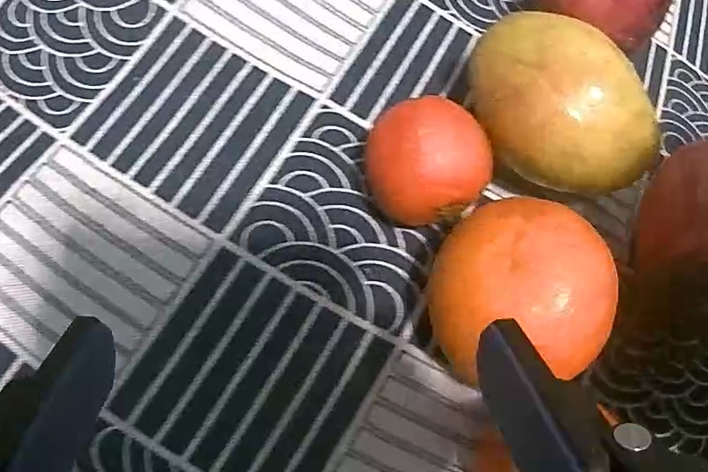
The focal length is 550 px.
The nearer to the camera, of the orange-red fruit at column 428, row 155 and the large orange at column 522, row 260, is the large orange.
The span of the orange-red fruit at column 428, row 155 from edge to edge is 4.5 centimeters.
